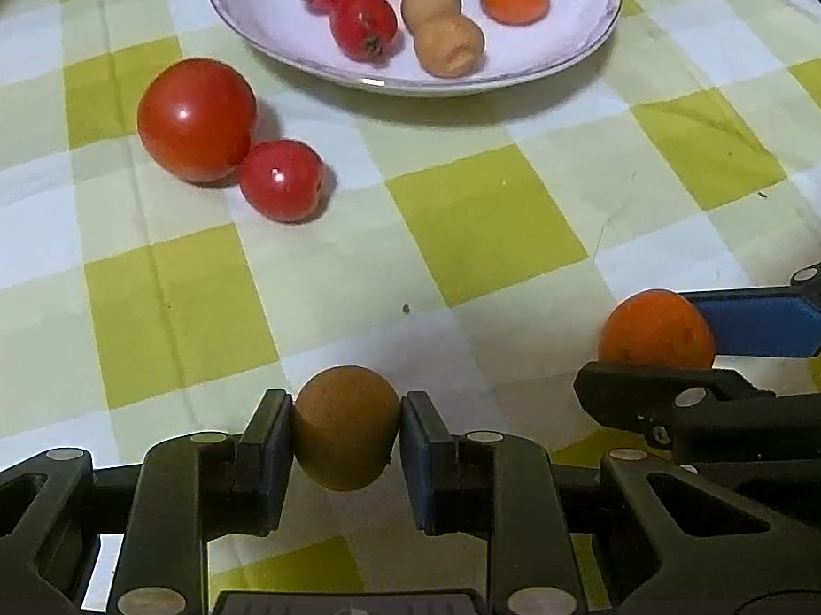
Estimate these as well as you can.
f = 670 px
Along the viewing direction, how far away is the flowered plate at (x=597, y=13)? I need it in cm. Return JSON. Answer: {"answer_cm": 25.2}
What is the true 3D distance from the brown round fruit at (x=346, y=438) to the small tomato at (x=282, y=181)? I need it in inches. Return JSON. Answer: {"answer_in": 4.0}
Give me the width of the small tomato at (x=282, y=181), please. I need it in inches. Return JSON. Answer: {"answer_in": 1.2}
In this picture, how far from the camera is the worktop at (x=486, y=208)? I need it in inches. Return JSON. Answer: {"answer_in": 9.2}
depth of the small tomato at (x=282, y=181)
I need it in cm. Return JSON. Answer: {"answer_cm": 21.5}
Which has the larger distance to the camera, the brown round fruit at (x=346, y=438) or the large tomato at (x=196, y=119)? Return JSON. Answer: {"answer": "large tomato"}
